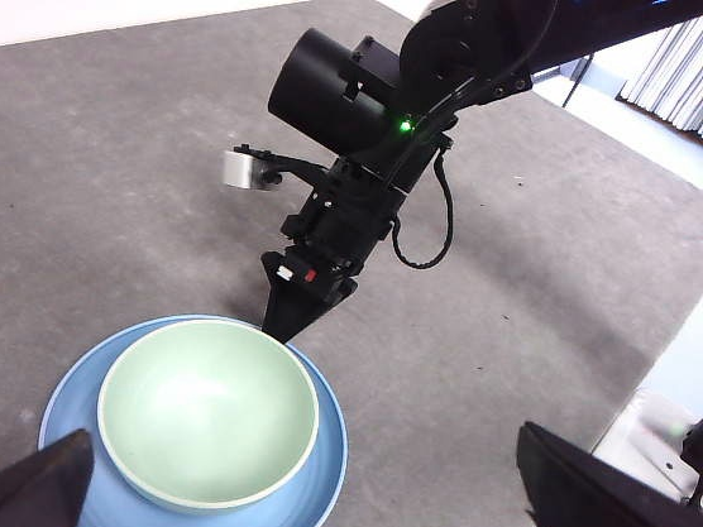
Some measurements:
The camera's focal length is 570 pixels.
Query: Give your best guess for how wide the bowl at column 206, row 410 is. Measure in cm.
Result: 13.2
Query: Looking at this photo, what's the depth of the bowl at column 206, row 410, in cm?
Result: 39.3
